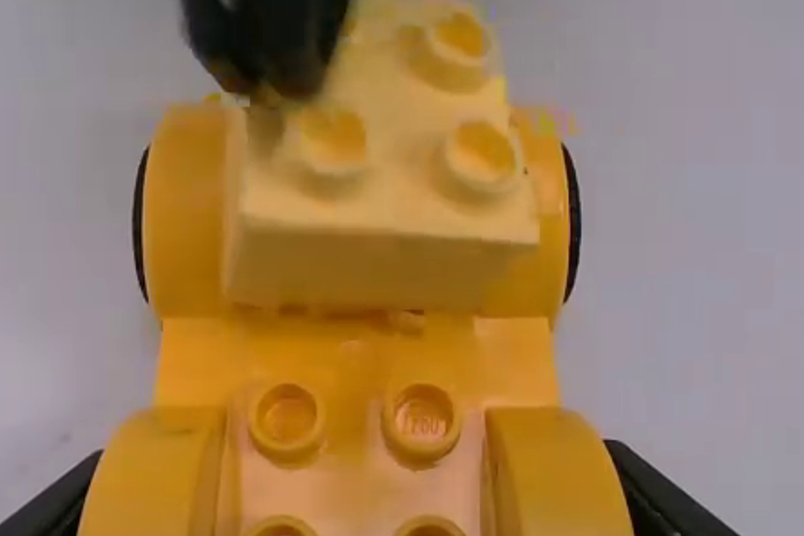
Follow the gripper's pointing line: does it get within 4 centimeters of the orange chassis at (357, 339)? (yes/no)

Yes

